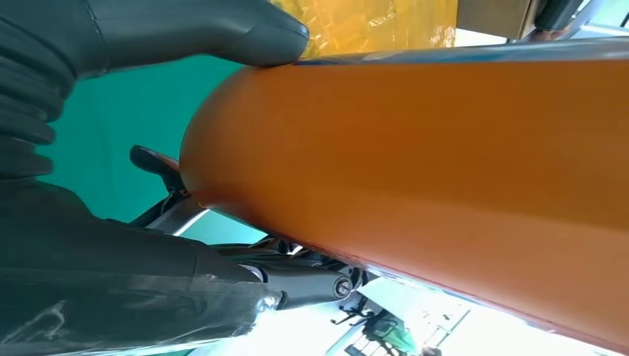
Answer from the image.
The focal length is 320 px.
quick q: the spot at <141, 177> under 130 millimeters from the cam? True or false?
False
